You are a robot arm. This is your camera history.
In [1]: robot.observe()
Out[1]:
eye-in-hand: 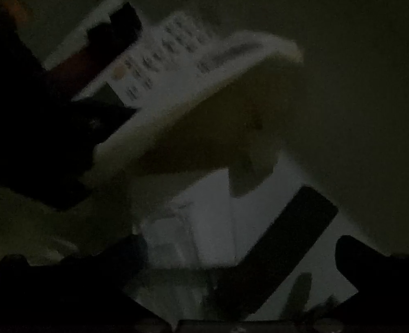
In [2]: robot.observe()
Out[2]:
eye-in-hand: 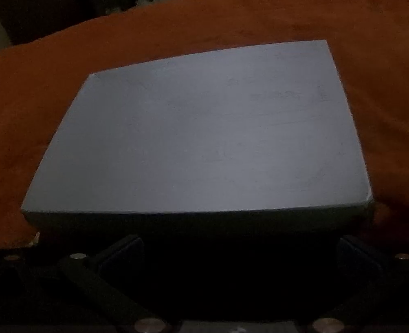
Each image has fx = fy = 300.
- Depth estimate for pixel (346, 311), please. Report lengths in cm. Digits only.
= 5.8
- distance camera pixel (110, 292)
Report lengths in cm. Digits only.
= 7.1
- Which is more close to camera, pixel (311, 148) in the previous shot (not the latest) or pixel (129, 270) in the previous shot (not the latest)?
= pixel (129, 270) in the previous shot (not the latest)
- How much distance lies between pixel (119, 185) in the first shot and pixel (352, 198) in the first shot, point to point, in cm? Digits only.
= 12.6
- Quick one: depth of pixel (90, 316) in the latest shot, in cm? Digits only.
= 6.0
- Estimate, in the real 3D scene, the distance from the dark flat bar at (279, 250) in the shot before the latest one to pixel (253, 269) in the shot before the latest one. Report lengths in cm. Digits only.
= 1.6
